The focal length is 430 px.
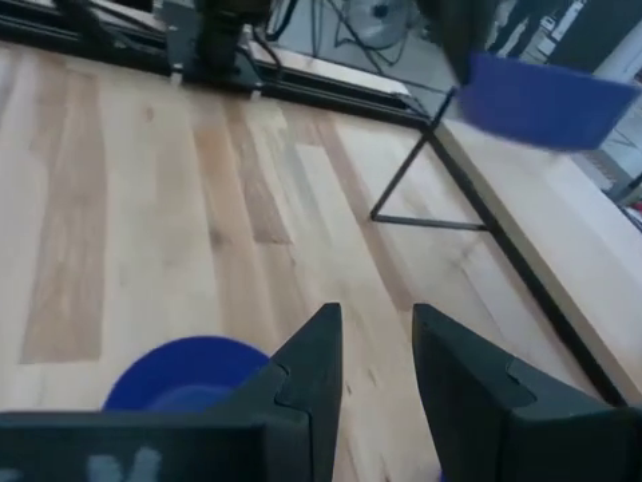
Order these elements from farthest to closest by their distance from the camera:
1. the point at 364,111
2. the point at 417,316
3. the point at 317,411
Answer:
the point at 364,111, the point at 417,316, the point at 317,411

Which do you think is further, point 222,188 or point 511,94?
point 222,188

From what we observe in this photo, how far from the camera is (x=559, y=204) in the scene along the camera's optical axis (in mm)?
400

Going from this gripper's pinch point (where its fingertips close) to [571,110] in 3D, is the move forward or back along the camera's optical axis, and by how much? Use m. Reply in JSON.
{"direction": "forward", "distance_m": 0.145}

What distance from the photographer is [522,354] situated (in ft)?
1.48

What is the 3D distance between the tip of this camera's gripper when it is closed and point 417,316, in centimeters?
1.2

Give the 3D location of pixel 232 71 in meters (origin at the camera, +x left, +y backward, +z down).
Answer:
(0.119, -0.587, -0.227)

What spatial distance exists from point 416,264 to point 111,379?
327mm

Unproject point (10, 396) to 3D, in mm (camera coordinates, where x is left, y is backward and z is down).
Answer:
(183, -260, 92)

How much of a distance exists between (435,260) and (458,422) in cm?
44.9

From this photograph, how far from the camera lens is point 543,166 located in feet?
1.48

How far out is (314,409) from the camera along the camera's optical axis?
0.06 m

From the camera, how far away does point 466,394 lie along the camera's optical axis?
7.2 cm

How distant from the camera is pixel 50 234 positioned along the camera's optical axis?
344 mm

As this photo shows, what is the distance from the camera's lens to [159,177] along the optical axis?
0.43m

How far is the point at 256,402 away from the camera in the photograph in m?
0.06

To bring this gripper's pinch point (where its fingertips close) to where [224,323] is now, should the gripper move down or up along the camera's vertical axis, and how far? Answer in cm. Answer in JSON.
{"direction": "down", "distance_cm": 4.6}

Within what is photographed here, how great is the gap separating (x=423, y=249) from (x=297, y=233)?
0.16 m

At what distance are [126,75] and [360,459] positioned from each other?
495mm

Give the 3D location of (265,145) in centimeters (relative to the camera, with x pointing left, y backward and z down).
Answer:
(6.8, -54.4, -11.9)

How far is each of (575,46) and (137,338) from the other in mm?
4931

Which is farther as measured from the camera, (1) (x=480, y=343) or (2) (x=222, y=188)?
(2) (x=222, y=188)

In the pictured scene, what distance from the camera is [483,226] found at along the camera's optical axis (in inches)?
23.88

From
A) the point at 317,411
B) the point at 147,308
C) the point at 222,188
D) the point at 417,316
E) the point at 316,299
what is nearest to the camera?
the point at 317,411

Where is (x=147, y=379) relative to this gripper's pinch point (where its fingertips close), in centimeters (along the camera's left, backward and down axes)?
(12.1, -16.2, 6.7)

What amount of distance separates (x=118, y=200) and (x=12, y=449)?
39.2cm

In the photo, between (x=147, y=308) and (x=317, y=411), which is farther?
(x=147, y=308)
